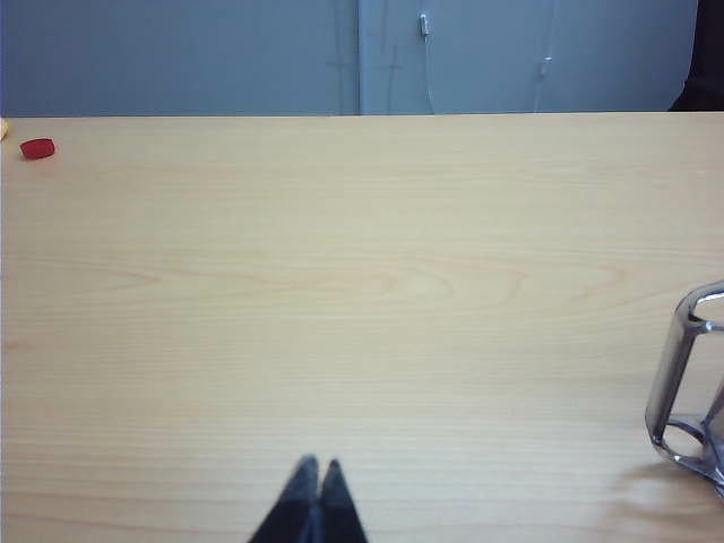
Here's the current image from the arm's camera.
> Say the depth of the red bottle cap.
It's 58.6cm away.
